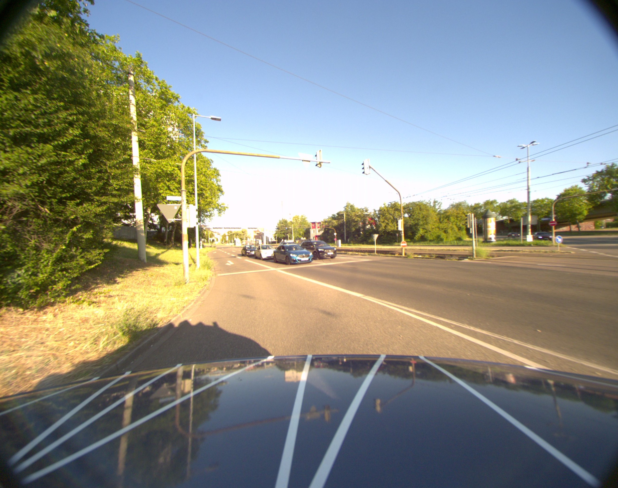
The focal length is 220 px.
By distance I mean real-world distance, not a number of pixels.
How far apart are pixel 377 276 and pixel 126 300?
353 inches

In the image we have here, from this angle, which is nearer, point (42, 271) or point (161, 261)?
point (42, 271)

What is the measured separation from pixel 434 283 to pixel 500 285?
1.91m

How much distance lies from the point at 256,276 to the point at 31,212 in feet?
25.7

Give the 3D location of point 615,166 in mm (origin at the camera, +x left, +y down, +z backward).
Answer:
(-66195, -17327, -47108)

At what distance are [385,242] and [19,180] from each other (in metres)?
59.4

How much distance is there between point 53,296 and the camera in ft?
12.8

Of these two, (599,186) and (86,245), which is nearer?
(86,245)

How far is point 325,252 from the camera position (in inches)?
686

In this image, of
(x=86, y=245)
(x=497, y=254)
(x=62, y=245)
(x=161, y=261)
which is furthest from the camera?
(x=497, y=254)

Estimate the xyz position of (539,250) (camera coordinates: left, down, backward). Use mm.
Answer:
(-22286, 375, -21113)

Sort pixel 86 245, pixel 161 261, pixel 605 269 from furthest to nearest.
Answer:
pixel 161 261 > pixel 605 269 > pixel 86 245

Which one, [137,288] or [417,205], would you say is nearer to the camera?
[137,288]

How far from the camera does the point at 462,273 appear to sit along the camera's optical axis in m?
9.72

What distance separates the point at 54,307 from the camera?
3.99 metres

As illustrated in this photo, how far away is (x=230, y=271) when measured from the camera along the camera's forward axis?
1377cm

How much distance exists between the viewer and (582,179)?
50150 mm

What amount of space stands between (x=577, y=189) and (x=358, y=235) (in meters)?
61.4

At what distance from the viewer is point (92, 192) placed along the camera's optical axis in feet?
14.9

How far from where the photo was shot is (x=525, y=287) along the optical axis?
22.0 feet

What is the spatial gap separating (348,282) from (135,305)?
668 centimetres

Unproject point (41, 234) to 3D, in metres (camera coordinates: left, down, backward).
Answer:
(5.22, -0.24, -4.21)

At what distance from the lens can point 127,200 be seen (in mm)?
5519
